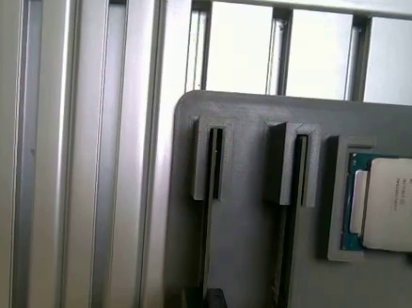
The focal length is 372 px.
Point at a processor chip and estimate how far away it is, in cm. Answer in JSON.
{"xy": [404, 202], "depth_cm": 16.5}
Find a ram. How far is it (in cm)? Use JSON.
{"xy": [203, 247], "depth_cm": 17.0}
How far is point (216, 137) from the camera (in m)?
0.15
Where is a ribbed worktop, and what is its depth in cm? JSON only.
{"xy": [14, 200], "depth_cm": 18.0}
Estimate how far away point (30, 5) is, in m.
0.18
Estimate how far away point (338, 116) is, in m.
0.18
